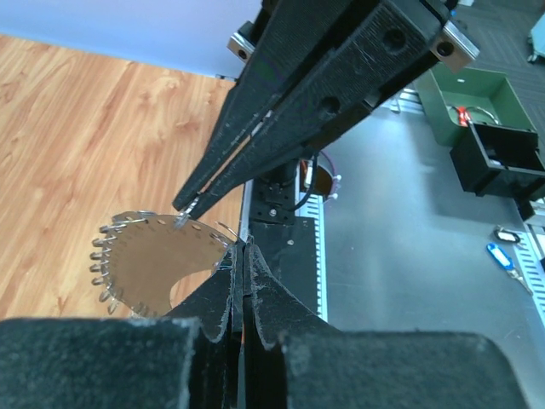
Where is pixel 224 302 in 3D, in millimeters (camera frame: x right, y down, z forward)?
(-12, 23, 87)

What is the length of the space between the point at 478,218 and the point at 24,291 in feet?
2.34

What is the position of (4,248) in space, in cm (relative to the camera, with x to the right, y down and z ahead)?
(-34.6, 5.7, 44.7)

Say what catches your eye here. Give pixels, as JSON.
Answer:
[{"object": "keyring", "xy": [152, 264]}]

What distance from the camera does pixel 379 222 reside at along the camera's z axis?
0.61m

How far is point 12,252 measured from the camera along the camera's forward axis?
0.45m

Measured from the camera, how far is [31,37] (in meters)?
0.75

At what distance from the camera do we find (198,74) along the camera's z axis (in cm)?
74.4

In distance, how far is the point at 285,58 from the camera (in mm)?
138

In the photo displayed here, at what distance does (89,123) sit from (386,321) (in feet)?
1.83

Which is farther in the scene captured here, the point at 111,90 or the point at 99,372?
the point at 111,90

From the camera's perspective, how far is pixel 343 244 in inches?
22.53

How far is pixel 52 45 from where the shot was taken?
0.70m

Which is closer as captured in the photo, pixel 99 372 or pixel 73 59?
pixel 99 372

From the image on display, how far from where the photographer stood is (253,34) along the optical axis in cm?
18.7

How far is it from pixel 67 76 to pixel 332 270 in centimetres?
58.8

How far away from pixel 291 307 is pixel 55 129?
62.8 centimetres

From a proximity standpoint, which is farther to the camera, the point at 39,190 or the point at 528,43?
the point at 528,43
